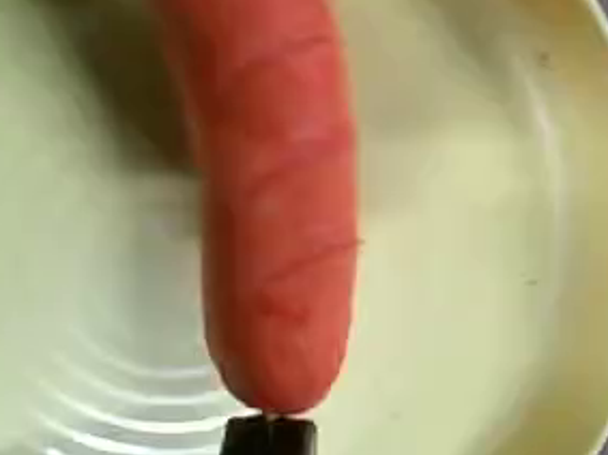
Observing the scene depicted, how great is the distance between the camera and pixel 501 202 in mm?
166

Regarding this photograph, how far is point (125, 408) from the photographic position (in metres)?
0.18

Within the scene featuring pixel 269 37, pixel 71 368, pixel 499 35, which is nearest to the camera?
pixel 269 37

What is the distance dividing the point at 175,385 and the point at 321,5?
87 millimetres

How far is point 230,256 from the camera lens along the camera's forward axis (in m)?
0.13

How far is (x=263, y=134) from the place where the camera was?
0.419 ft

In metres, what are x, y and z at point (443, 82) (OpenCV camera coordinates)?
(0.026, -0.027, 0.156)

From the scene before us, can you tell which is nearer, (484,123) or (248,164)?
(248,164)

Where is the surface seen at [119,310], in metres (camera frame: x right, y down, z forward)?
(-0.037, 0.016, 0.168)

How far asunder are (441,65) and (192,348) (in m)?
0.08

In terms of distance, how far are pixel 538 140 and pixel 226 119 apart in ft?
0.21

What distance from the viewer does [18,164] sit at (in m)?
0.15

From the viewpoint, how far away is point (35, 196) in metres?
0.16

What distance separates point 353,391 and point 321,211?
61 mm

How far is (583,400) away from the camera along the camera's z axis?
6.69 inches

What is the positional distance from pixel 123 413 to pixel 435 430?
0.07 m

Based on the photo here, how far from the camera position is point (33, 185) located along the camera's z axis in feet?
0.51

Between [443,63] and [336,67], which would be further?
[443,63]

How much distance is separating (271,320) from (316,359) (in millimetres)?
10

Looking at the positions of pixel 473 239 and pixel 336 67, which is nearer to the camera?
pixel 336 67

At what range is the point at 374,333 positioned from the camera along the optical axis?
0.17 metres

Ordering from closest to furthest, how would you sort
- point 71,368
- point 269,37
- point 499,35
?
1. point 269,37
2. point 499,35
3. point 71,368

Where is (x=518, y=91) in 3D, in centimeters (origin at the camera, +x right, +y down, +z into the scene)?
(4.1, -2.6, 15.6)
